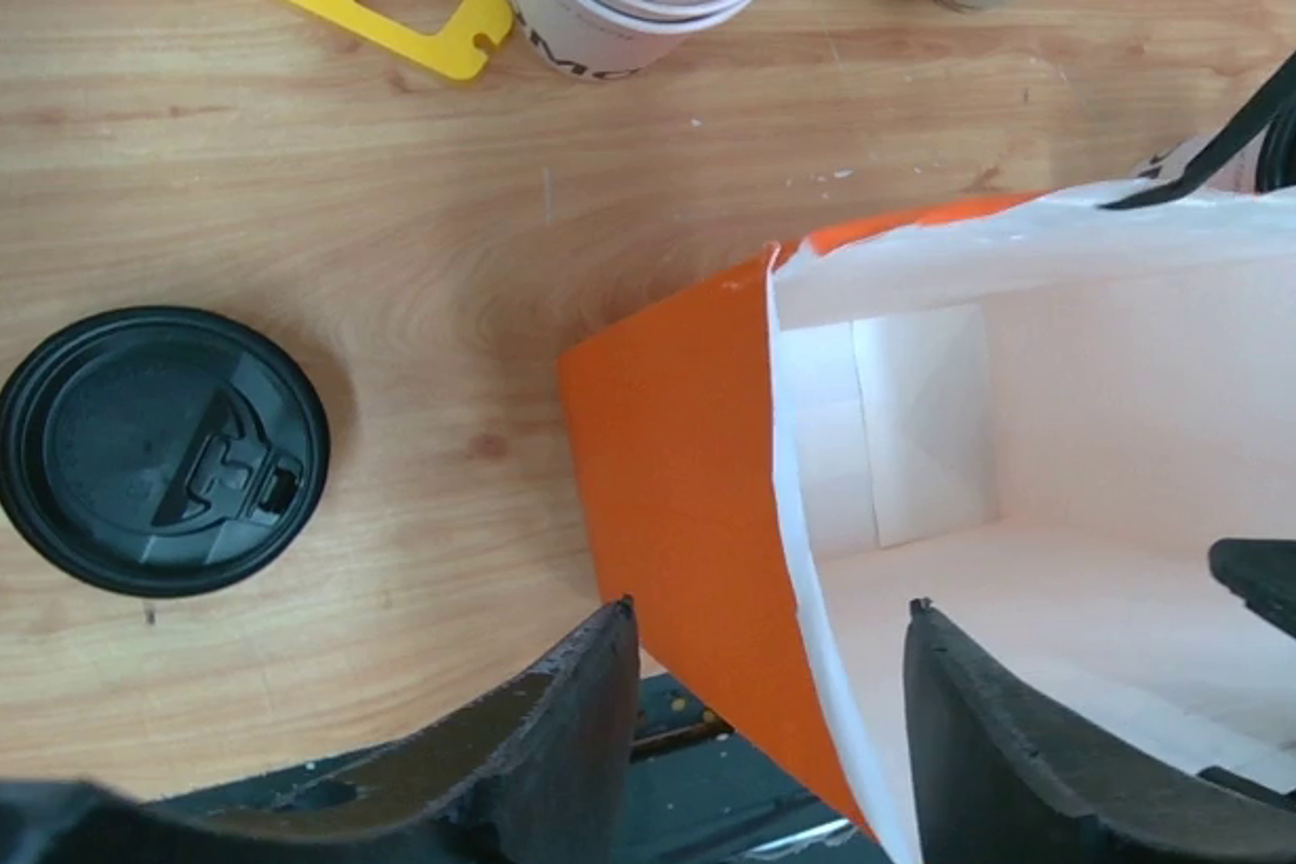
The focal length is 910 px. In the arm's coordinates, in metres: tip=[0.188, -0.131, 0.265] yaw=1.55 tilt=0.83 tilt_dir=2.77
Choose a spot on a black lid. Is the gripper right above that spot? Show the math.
Black lid: pixel (156, 433)
Going straight down, the gripper lands at: (561, 480)
Error right in the image ~ -0.136 m
Error up in the image ~ 0.023 m
Image right, in the arm's axes = (cos(yaw), sin(yaw)) = (cos(1.55), sin(1.55)) = (0.021, 1.000)
Image up, in the arm's axes = (-sin(yaw), cos(yaw)) = (-1.000, 0.021)
Move = error right * image right + error up * image up = -0.136 * (0.021, 1.000) + 0.023 * (-1.000, 0.021) = (-0.026, -0.136) m
Goal = tip + move = (0.188, -0.131) + (-0.026, -0.136) = (0.162, -0.267) m
Distance to move = sqrt((-0.026)**2 + (-0.136)**2) = 0.138 m
Lined up (within 0.02 m)? 0.138 >= 0.02, so no
